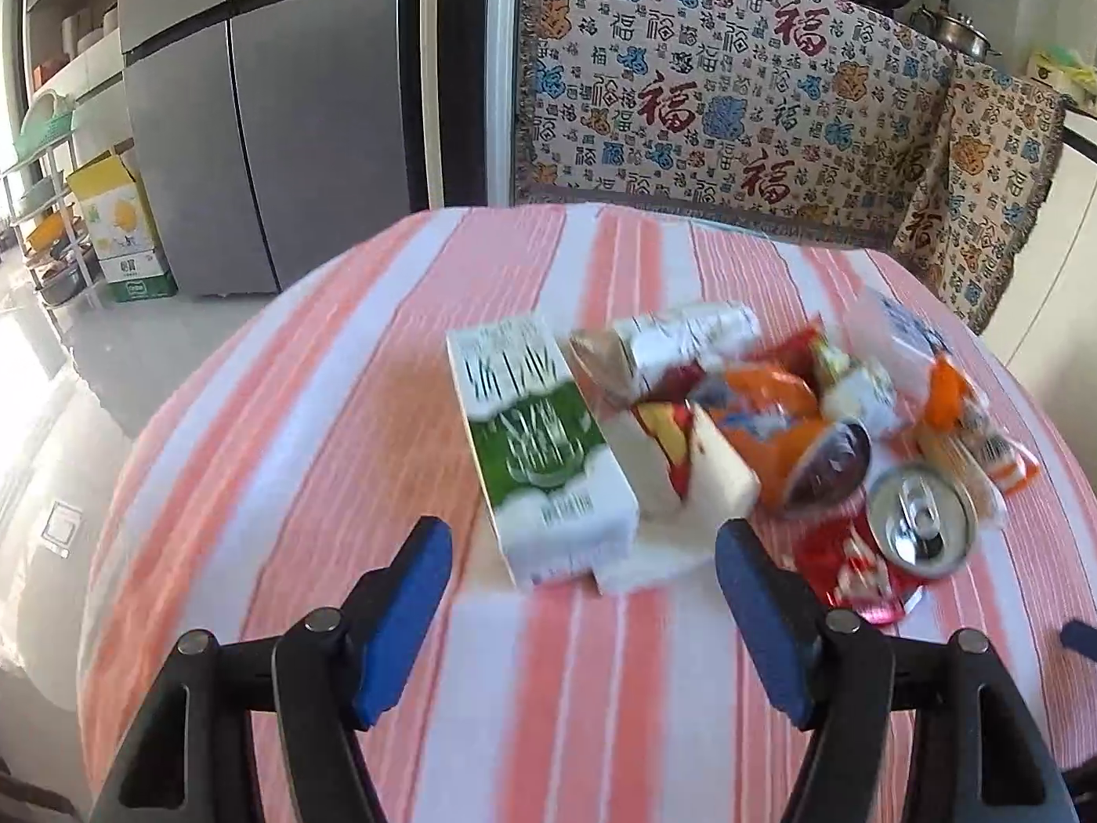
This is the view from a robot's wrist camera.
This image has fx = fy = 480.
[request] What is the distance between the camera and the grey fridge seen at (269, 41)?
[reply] Around 60.6 cm.
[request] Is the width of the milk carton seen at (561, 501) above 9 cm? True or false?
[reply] false
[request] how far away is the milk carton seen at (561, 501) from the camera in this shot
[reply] It's about 15.0 cm away.
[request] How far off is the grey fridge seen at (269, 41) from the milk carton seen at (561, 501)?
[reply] Estimated: 105.1 cm.
